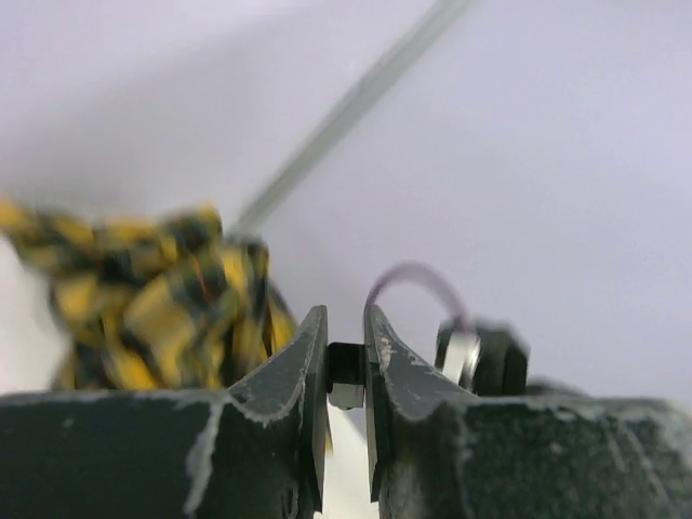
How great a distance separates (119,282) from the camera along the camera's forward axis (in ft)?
1.595

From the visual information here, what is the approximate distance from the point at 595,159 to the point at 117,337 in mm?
770

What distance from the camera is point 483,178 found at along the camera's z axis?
781 millimetres

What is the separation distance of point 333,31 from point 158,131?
31.6 cm

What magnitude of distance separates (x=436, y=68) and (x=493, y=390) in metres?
0.673

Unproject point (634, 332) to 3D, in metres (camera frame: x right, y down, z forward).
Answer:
(0.475, 0.124, 0.703)

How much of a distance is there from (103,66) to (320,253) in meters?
0.514

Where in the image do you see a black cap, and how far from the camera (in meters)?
(346,373), 0.128 meters

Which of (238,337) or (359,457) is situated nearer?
(238,337)

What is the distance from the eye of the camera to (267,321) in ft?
2.207

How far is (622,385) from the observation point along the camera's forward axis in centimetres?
71.0

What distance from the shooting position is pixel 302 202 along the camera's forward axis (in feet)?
2.958

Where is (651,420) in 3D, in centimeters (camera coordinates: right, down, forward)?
(2.4, 1.3, 3.3)

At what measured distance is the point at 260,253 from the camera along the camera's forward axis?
2.030 ft

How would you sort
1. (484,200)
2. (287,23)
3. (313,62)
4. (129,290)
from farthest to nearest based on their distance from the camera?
(484,200), (313,62), (287,23), (129,290)

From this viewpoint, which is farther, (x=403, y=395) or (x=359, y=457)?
(x=359, y=457)

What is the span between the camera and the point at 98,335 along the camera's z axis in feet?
1.531

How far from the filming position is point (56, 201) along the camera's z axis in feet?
1.893
